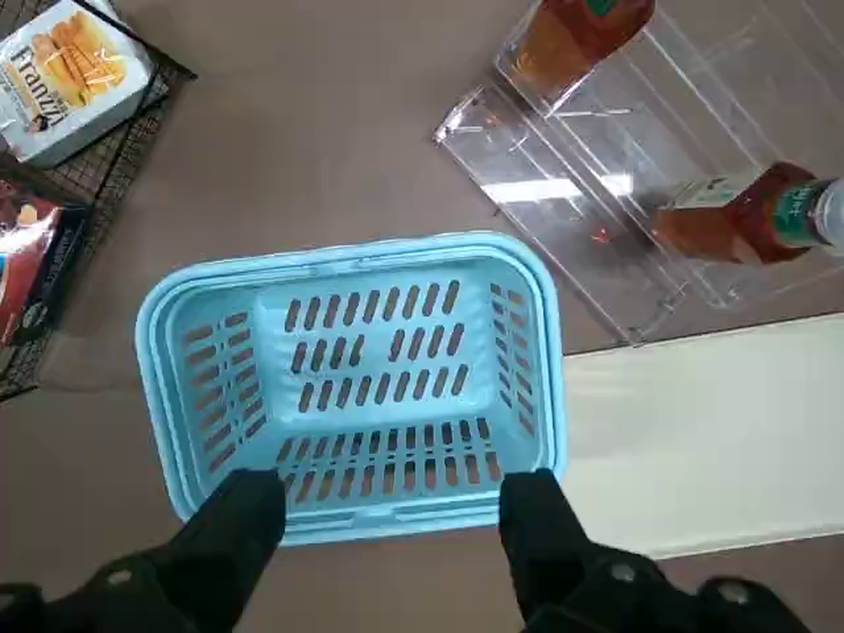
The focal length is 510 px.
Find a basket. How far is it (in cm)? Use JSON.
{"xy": [385, 372], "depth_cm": 57.2}
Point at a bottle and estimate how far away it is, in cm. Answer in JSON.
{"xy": [774, 214], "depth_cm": 32.8}
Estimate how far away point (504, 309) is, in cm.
48.9
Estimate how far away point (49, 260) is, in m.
0.501
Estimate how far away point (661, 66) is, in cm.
51.8
